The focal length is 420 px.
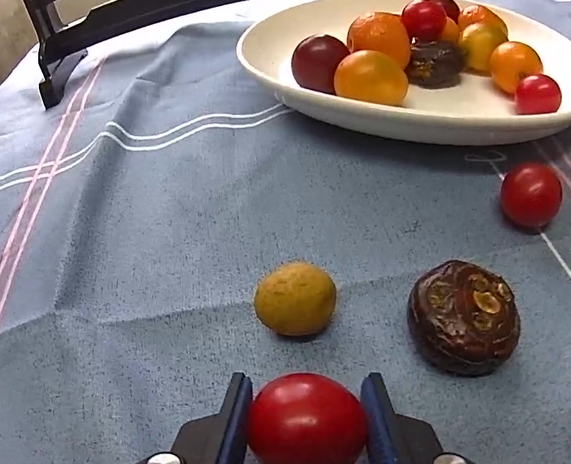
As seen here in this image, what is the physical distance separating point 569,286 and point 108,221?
0.728 ft

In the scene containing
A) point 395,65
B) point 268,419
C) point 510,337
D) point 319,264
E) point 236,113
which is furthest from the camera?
point 236,113

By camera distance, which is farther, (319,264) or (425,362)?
(319,264)

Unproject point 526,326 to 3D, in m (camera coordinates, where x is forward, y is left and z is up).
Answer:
(0.139, -0.092, -0.034)

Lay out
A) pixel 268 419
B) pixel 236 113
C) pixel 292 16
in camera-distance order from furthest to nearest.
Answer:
pixel 292 16
pixel 236 113
pixel 268 419

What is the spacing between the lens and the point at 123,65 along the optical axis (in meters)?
0.374

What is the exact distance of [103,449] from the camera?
4.84 inches

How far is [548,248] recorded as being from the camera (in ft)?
0.537

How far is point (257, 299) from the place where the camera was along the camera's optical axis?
14.3 cm

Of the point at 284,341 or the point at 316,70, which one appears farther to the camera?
the point at 316,70

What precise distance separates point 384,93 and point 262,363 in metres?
0.156

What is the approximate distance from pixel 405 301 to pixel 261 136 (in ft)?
0.440

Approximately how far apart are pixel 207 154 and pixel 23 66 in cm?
42.3

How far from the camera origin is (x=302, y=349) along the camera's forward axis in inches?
5.72

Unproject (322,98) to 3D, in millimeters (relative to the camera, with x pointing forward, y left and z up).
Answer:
(196, -17, 65)

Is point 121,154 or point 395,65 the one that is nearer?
point 395,65

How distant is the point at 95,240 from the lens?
0.194 metres

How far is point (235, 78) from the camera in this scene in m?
0.309

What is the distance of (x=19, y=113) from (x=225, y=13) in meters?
0.253

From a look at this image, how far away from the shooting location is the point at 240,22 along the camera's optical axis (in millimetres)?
420

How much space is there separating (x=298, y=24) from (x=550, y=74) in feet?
0.675

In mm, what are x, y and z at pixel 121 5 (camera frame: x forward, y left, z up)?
(383, 177, 249)

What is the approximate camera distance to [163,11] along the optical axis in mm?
396
